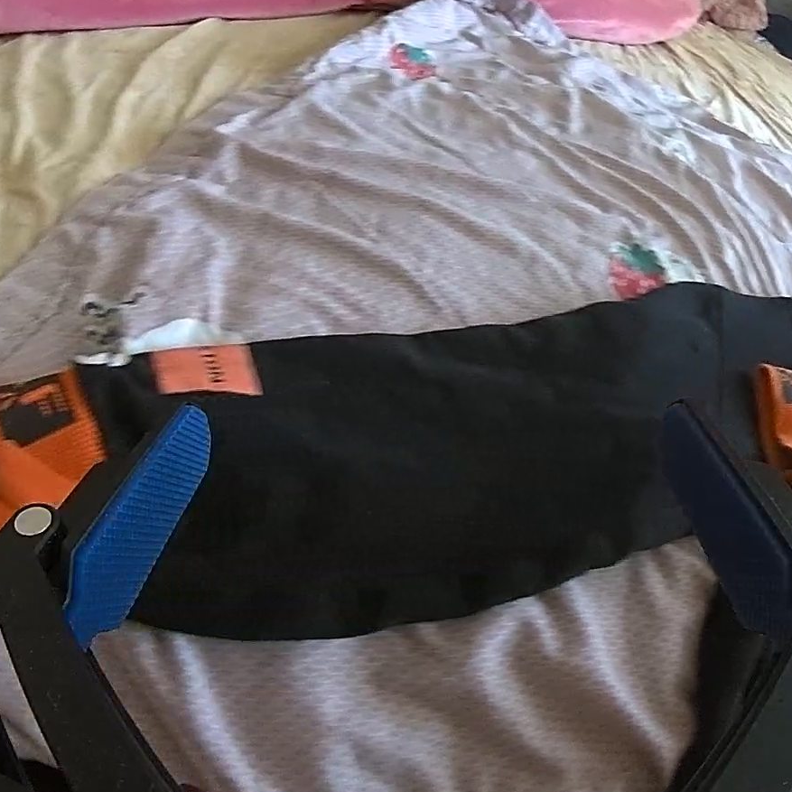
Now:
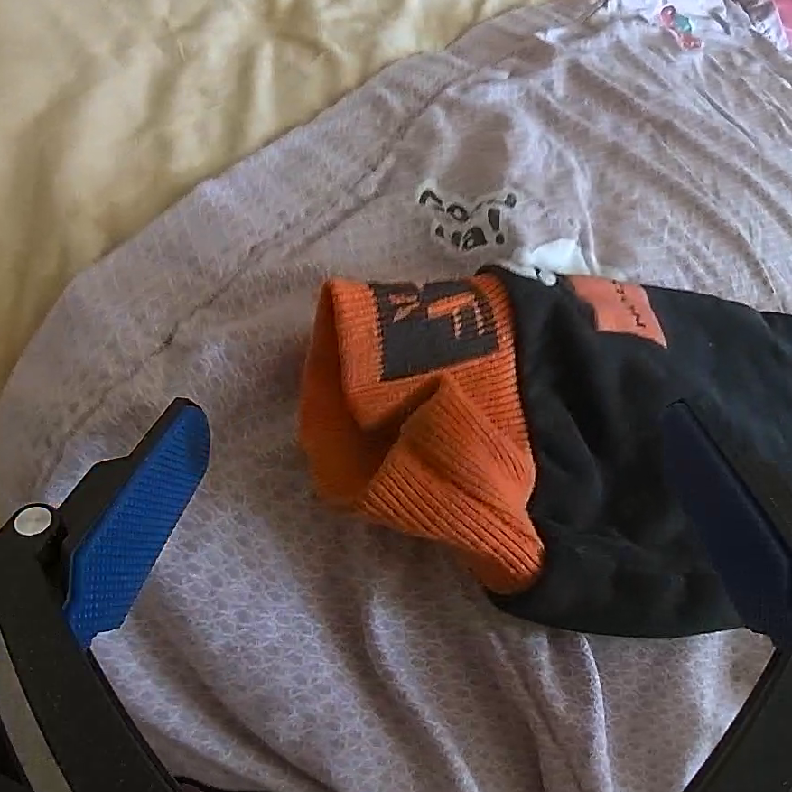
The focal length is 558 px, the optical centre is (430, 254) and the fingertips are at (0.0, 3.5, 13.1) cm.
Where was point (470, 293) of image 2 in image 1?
[53, 384]
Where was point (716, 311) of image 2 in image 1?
[337, 348]
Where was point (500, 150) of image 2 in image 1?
[142, 254]
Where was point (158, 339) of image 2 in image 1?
out of view
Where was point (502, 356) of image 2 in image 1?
[81, 424]
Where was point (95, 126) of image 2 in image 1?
out of view
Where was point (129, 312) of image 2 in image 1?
out of view
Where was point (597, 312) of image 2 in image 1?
[162, 379]
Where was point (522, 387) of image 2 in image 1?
[105, 445]
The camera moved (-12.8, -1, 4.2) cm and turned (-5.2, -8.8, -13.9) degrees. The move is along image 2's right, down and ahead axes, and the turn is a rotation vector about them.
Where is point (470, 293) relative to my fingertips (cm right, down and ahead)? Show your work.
In image 1: (53, 384)
Lens distortion: too large to triangulate
Estimated depth: about 14.7 cm
Right of the camera = (x - centre x) * depth / focal length = (470 - 430) * 14.7 / 558 = 1.1 cm
Down from the camera = (y - centre y) * depth / focal length = (293 - 254) * 14.7 / 558 = 1.0 cm
From the fingertips = (right, down, depth) - fingertips = (1.1, 1.0, 14.7) - (0.0, 3.5, 13.1) = (1.1, -2.5, 1.6) cm
If I closed now, would that point be between the fingertips? no
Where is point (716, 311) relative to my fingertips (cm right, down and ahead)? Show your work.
In image 1: (337, 348)
Lens distortion: too large to triangulate
Estimated depth: about 20.6 cm
Right of the camera: about 11.7 cm
Down from the camera: about 2.3 cm
From the fingertips = (right, down, depth) - fingertips = (11.7, 2.3, 20.6) - (0.0, 3.5, 13.1) = (11.7, -1.2, 7.5) cm
If I closed now, would that point be between the fingertips? no
